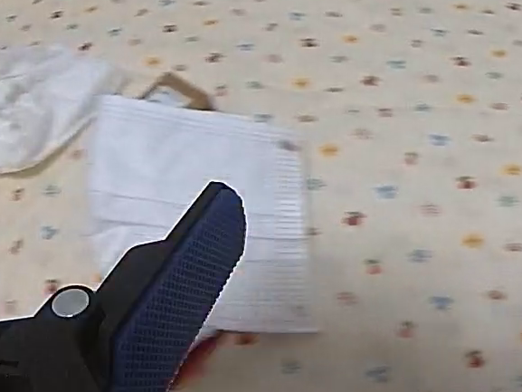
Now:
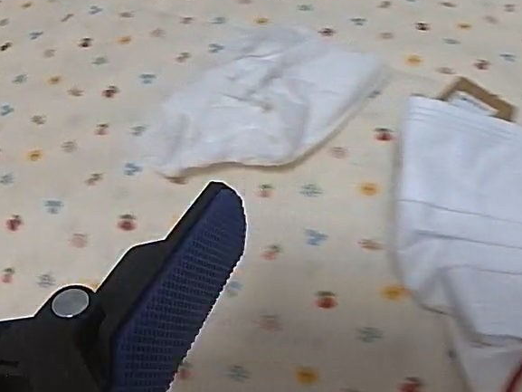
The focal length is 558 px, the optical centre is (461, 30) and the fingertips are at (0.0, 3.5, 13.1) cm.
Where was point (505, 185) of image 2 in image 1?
[185, 171]
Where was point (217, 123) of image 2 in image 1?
out of view
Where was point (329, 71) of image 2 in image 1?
[73, 81]
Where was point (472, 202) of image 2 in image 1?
[151, 189]
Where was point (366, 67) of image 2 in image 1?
[99, 74]
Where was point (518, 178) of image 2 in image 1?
[202, 163]
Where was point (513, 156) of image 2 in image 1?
[197, 142]
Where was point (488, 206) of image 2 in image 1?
[166, 192]
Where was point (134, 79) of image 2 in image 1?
out of view
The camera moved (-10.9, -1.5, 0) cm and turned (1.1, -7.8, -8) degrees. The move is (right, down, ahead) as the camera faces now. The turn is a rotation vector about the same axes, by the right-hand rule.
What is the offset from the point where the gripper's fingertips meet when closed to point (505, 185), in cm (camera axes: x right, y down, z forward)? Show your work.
In image 1: (185, 171)
Lens distortion: too large to triangulate
Estimated depth ≈ 21.7 cm
Right of the camera ≈ 1.7 cm
Down from the camera ≈ 6.2 cm
Offset = (right, down, depth) - fingertips = (1.7, 6.2, 21.7) - (0.0, 3.5, 13.1) = (1.7, 2.7, 8.6) cm
Between the fingers? no
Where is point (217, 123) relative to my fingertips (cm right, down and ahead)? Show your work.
In image 1: out of view, so can't triangulate
Estimated depth ≈ 22.2 cm
Right of the camera ≈ -10.5 cm
Down from the camera ≈ 4.0 cm
Offset = (right, down, depth) - fingertips = (-10.5, 4.0, 22.2) - (0.0, 3.5, 13.1) = (-10.5, 0.5, 9.1) cm
Between the fingers? no
